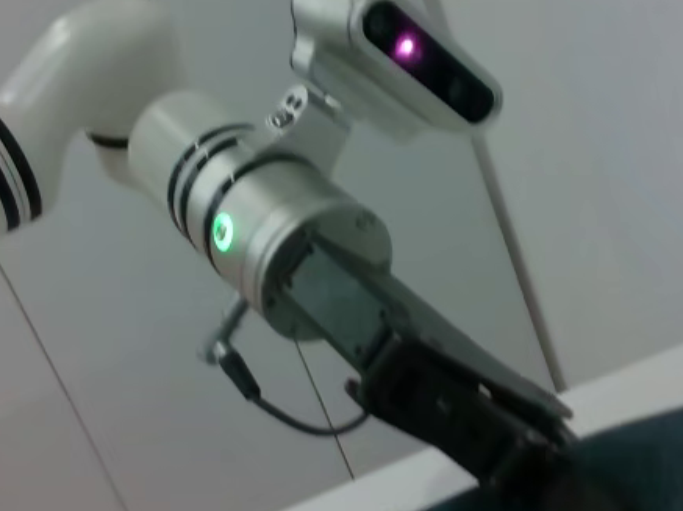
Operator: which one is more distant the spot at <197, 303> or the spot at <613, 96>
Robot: the spot at <197, 303>
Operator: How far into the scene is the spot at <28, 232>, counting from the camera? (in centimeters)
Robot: 130 cm
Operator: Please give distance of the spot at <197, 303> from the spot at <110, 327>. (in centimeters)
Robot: 13 cm
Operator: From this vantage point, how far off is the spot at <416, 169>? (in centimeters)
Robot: 129 cm
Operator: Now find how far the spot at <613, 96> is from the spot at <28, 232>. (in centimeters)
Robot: 85 cm
